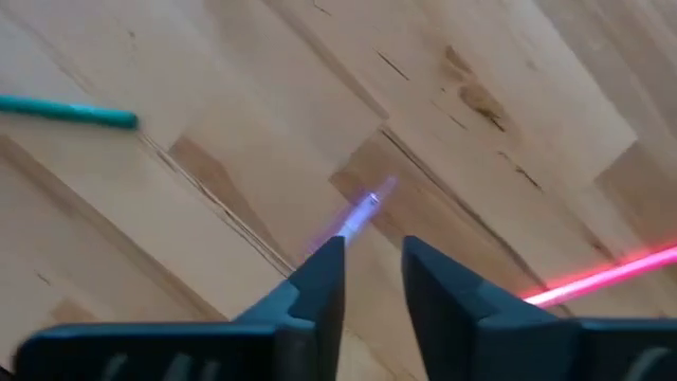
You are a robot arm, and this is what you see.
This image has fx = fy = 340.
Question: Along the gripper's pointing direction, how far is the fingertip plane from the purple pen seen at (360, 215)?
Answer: 6.3 centimeters.

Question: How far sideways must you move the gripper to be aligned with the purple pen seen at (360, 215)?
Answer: 0.3 centimeters left.

